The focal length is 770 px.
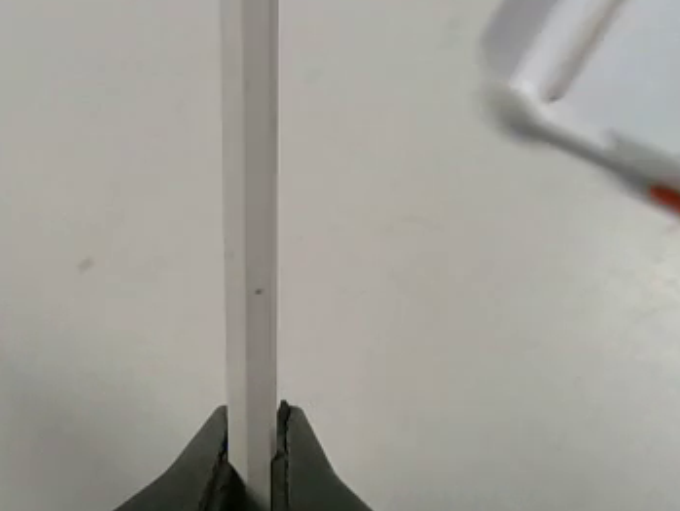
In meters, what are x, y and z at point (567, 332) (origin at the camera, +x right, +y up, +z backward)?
(0.079, -0.027, -0.268)

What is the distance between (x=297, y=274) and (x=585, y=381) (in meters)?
0.125

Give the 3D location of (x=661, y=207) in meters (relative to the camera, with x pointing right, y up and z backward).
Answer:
(0.107, 0.015, -0.264)

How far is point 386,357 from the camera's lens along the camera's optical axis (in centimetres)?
29.7

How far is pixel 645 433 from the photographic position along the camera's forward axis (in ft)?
0.814

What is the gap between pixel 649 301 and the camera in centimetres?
25.8

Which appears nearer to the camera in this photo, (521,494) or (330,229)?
(521,494)

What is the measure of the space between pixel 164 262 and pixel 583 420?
0.202 meters

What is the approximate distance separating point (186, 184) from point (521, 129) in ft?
0.521

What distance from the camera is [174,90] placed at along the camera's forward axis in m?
0.384

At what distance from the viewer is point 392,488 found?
0.282 metres

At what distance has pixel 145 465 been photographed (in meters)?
0.339

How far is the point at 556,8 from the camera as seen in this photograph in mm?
294

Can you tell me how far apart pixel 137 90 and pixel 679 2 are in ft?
0.824

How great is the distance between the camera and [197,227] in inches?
14.06

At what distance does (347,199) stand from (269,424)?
0.719 ft

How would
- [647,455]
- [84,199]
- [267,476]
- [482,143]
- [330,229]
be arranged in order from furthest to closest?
[84,199]
[330,229]
[482,143]
[647,455]
[267,476]

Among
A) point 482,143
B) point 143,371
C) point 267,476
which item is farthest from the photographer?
point 143,371

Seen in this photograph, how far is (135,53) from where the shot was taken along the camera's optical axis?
1.327 ft

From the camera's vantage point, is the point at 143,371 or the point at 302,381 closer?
the point at 302,381

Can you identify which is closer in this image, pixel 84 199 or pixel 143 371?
pixel 143 371

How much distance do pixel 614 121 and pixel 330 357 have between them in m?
0.135

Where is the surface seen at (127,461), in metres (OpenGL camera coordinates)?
(-0.100, -0.096, -0.344)
